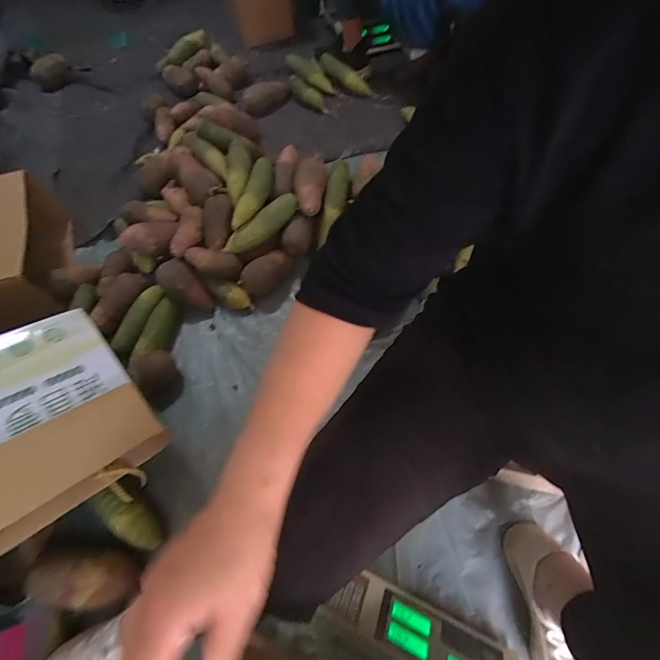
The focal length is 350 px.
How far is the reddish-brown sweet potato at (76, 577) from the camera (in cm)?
54.8
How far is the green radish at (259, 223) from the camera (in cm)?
80.6
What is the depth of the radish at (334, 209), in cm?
83.7
